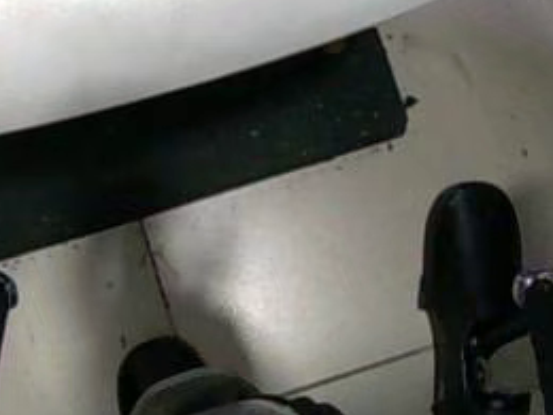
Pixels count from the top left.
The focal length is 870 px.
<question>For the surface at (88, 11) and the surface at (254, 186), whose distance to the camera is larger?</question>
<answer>The surface at (254, 186).</answer>
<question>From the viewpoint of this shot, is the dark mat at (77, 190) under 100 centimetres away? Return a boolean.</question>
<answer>True</answer>
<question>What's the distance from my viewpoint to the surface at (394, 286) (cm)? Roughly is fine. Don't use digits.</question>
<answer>Sixty-seven centimetres.</answer>
